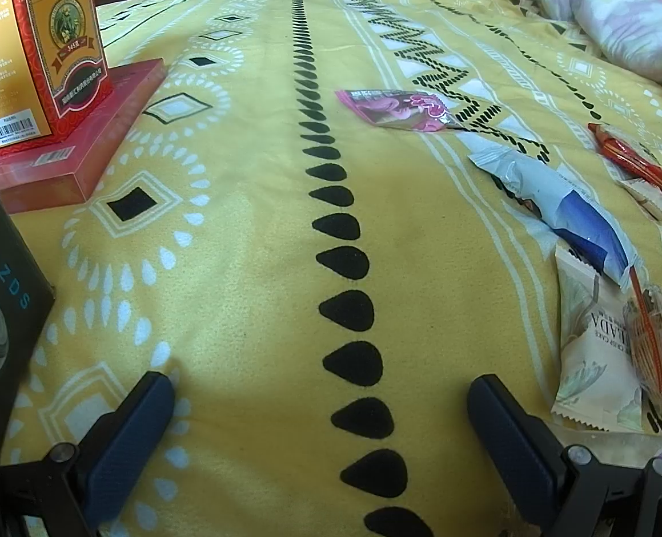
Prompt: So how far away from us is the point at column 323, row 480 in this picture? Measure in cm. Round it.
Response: 8

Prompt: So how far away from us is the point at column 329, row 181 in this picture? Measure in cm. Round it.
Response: 15

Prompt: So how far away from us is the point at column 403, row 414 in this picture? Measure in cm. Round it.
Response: 9

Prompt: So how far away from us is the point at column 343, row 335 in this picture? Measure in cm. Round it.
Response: 11

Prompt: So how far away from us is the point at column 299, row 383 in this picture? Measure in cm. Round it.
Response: 10

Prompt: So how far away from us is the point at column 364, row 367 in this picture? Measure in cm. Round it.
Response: 10

